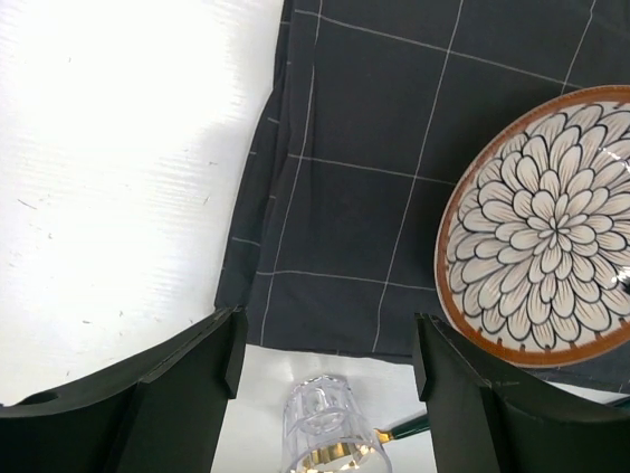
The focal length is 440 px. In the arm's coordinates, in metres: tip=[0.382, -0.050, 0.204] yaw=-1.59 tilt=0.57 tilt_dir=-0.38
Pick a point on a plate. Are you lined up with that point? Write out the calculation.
Plate: at (579, 204)
Spot straight below the gripper: (282, 211)
Error right in the picture ≈ 0.223 m
Error up in the picture ≈ 0.001 m
Picture right, in the arm's axes = (cos(yaw), sin(yaw)) = (cos(-1.59), sin(-1.59)) = (-0.019, -1.000)
Picture up, in the arm's axes = (-sin(yaw), cos(yaw)) = (1.000, -0.019)
Move = error right × picture right + error up × picture up = 0.223 × (-0.019, -1.000) + 0.001 × (1.000, -0.019) = (-0.003, -0.223) m
New position = tip + move = (0.382, -0.050) + (-0.003, -0.223) = (0.379, -0.273) m
Distance to move = √((-0.003)² + (-0.223)²) = 0.223 m
Lined up (within 0.02 m)? 0.223 ≥ 0.02, so no
